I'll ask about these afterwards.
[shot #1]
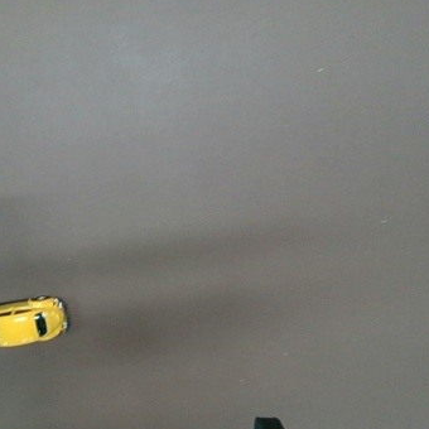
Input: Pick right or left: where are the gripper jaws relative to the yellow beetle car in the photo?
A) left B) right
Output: B) right
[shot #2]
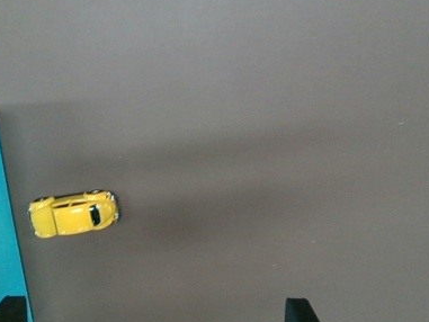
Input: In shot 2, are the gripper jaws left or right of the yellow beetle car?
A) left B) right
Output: B) right
